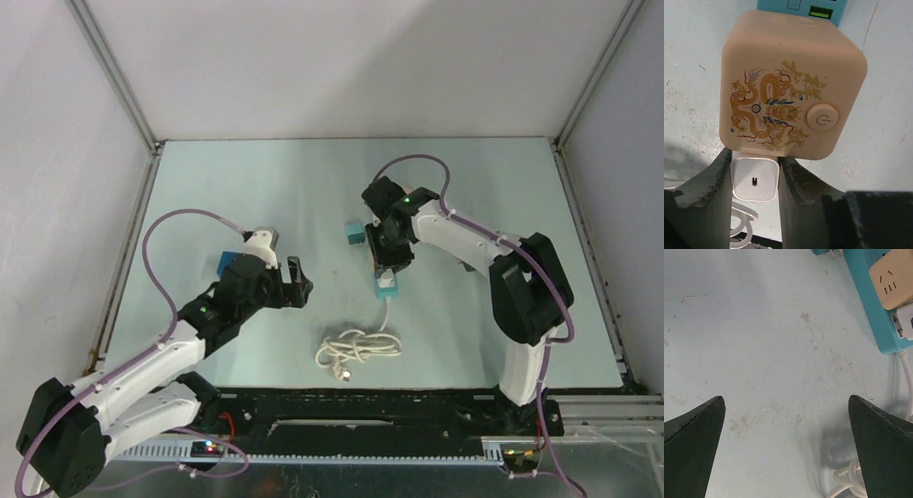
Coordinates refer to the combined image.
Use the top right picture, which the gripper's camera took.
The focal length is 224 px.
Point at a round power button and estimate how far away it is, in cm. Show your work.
Pixel: (822, 117)
Edge pixels: (806, 117), (837, 117)
Span in pixels = 837 − 806 = 31 px
Real span ≈ 1.2 cm
Depth = focal length × real span ÷ span in pixels = 224 × 1.2 ÷ 31 = 8.7 cm
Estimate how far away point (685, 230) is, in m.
0.058
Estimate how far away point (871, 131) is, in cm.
20.2
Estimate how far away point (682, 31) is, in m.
0.170
